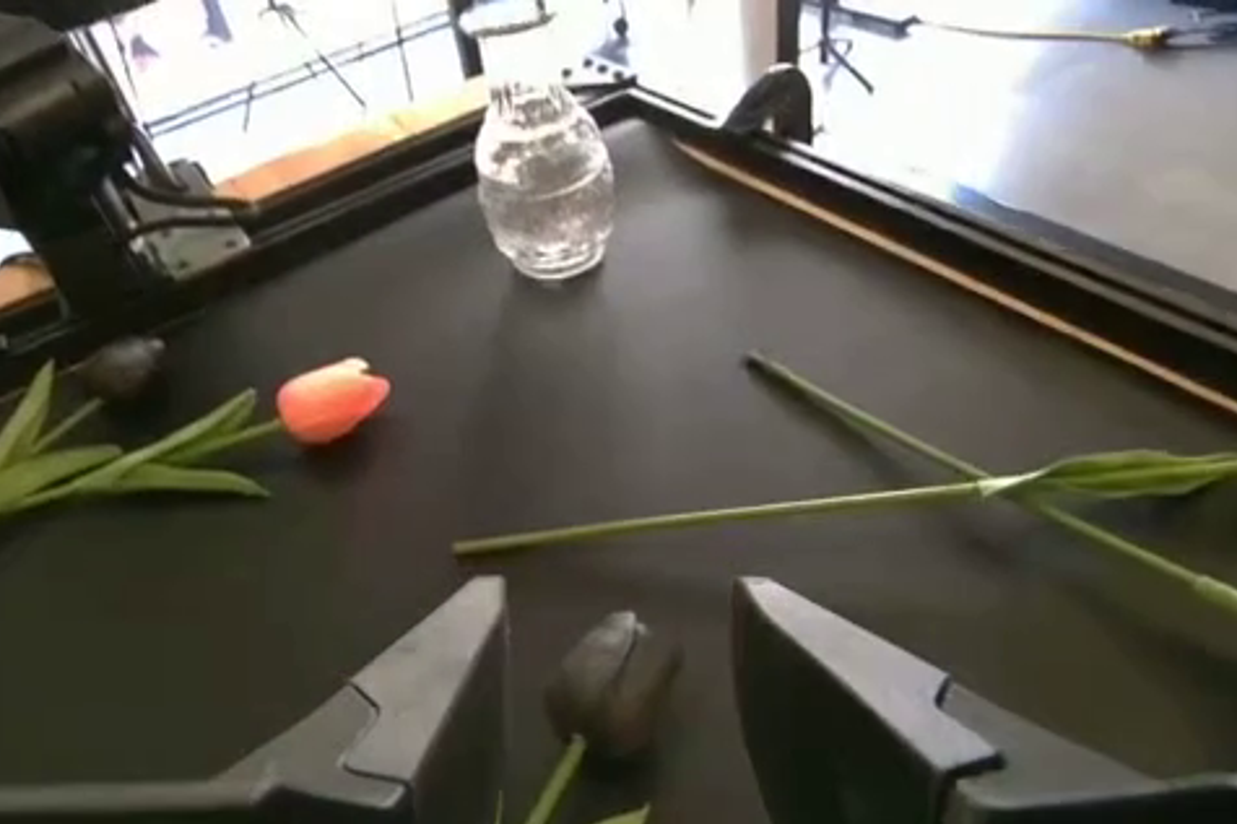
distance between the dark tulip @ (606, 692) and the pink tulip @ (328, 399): 8.4 inches
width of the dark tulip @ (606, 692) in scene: 1.3 inches
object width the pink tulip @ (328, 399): 1.2 inches
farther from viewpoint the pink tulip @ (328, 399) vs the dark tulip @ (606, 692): the pink tulip
